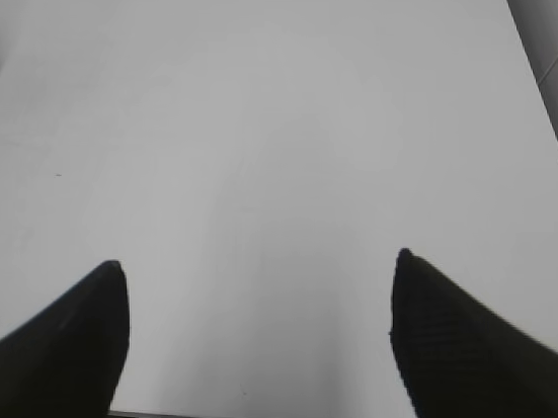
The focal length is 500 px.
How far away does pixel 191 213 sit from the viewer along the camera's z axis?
1.242ft

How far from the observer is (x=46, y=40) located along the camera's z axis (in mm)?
454

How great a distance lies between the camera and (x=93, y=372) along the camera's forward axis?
0.099 meters

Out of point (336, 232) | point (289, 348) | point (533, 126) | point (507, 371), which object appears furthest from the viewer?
point (533, 126)

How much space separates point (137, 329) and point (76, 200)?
0.113m

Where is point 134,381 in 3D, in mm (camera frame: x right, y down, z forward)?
(-90, 106, 312)

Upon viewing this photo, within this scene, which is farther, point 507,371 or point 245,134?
point 245,134

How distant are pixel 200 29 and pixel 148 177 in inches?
7.31

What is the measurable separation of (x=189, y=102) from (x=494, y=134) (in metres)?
0.279

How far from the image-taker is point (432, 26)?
53.7 centimetres

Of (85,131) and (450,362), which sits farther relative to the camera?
(85,131)

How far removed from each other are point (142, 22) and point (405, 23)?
0.277 meters

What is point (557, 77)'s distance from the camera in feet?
1.698

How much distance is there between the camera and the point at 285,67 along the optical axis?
1.561ft

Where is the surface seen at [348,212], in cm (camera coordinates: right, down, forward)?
(5.5, 0.2, 39.6)

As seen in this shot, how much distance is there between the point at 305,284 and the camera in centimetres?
35.8

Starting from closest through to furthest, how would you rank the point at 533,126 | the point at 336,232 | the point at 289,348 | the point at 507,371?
the point at 507,371 → the point at 289,348 → the point at 336,232 → the point at 533,126

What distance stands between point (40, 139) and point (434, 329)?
1.254 ft

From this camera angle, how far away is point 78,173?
1.262 ft

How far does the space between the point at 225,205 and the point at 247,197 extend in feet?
0.063

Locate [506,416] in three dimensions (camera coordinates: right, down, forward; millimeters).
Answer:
(32, 29, 72)

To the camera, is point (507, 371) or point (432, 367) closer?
point (507, 371)

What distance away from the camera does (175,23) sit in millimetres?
491
